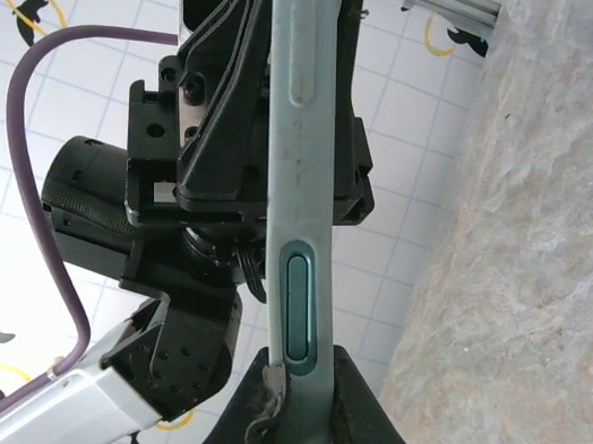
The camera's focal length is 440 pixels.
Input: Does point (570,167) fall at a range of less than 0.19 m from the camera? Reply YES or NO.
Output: NO.
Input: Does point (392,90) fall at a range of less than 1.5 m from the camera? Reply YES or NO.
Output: YES.
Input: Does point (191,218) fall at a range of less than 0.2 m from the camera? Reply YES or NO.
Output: YES.
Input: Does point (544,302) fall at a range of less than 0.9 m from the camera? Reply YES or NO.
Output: YES.
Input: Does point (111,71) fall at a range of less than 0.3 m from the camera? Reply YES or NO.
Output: NO.
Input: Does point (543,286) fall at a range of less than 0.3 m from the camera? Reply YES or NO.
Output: NO.
